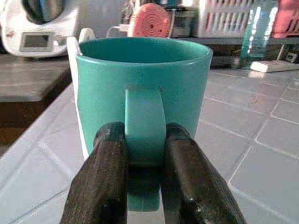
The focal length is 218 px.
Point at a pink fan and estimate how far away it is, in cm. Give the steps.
Position in the image: (150, 20)
Opposite edges: (130, 19), (170, 20)
Apparent size = sqrt((170 - 130)^2 + (20 - 19)^2) = 40 px
Real size ≈ 12.9 cm
Distance from the camera = focal length * real size / apparent size = 218 * 12.9 / 40 = 70.3 cm
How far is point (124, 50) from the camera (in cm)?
17.8
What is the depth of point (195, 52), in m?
0.156
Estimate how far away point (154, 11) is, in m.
0.667
